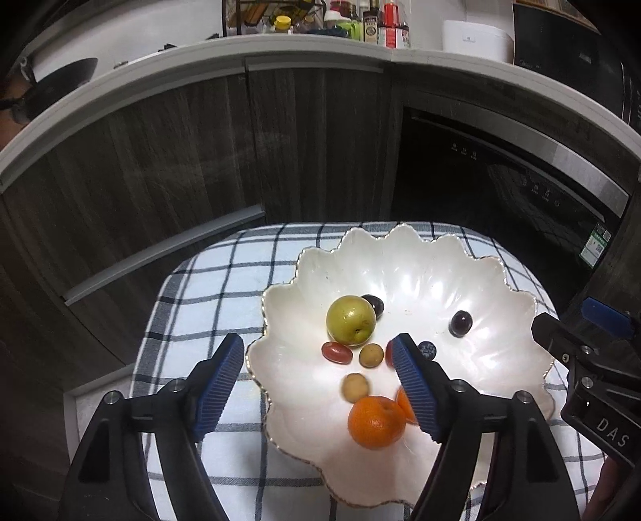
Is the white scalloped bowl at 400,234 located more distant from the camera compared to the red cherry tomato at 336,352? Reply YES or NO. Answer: YES
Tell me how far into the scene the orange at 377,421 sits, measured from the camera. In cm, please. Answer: 15.2 centimetres
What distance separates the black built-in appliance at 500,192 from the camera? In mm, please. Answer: 411 millimetres
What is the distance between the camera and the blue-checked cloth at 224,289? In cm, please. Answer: 30.2 centimetres
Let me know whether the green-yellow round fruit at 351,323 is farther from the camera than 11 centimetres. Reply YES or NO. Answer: YES
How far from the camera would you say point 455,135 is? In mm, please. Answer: 443 millimetres
